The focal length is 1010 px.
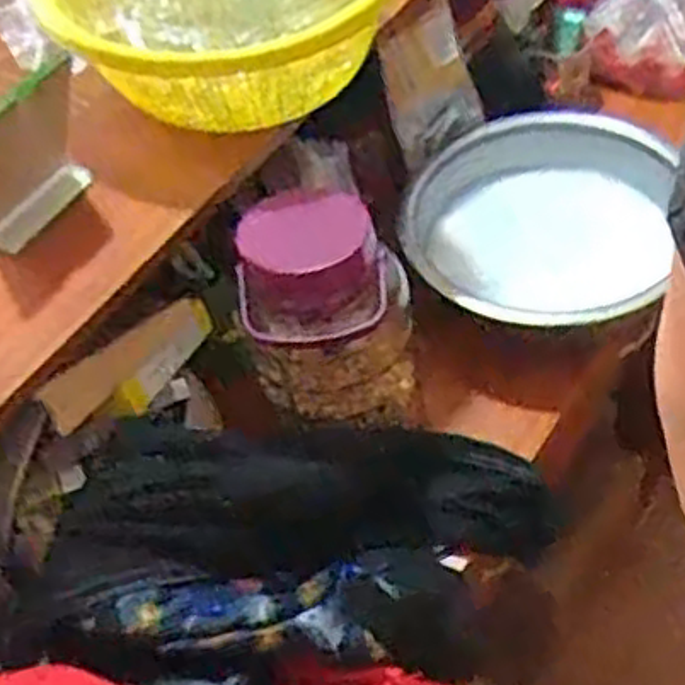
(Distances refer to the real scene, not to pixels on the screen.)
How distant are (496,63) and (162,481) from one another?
2.384 feet

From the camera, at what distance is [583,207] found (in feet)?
4.243

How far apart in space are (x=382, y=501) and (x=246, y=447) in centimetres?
15.0

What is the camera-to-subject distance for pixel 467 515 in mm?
1071

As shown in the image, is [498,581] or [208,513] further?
[498,581]

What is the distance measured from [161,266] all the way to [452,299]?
33.4 centimetres

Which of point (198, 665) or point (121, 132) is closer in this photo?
point (198, 665)

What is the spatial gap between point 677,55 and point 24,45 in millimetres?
867

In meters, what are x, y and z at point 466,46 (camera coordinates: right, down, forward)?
(0.159, -0.364, 1.317)

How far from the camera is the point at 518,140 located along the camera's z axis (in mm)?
1362

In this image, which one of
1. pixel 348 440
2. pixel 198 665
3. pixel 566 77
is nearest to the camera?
pixel 198 665

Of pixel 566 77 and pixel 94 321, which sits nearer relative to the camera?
pixel 94 321

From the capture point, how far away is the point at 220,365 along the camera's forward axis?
3.597 ft

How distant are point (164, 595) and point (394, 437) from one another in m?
0.293

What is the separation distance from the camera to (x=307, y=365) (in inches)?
38.81

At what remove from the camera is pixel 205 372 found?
108.6cm

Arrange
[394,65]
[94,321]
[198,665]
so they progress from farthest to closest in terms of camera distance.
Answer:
1. [394,65]
2. [94,321]
3. [198,665]

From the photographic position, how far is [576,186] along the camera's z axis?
1318mm

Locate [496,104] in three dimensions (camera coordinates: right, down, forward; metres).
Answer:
(0.206, -0.308, 1.367)

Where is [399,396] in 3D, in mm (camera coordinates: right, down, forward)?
(61, 58, 1073)

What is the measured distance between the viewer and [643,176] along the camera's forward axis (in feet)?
4.305

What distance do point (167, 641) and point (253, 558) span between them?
132 millimetres

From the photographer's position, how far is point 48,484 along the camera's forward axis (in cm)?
101.4
